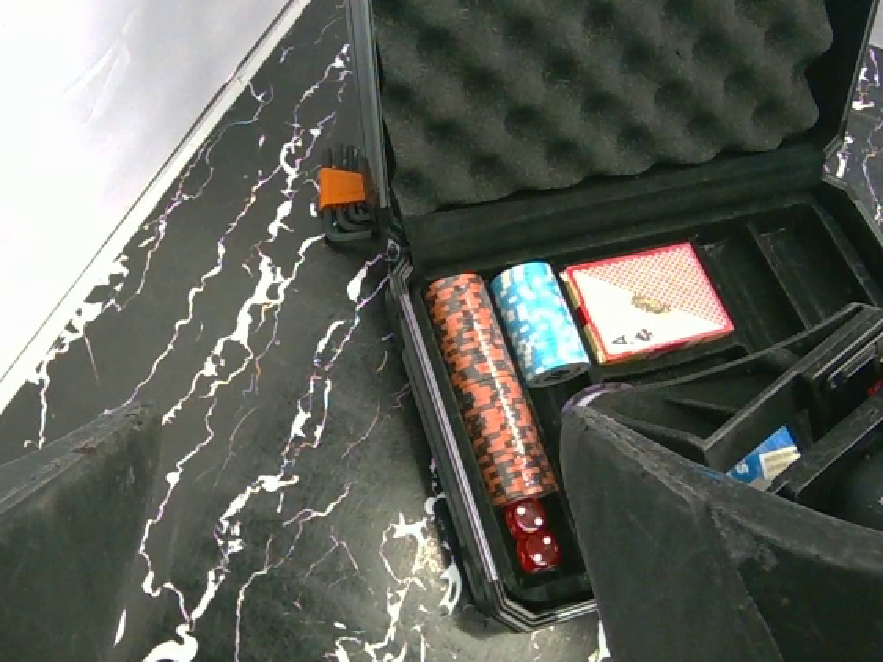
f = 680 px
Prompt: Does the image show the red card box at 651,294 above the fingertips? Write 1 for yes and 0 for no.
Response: 1

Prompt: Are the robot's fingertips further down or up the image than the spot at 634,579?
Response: up

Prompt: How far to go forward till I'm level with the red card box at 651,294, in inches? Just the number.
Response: 8.3

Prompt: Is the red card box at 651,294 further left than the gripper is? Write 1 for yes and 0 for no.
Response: 0

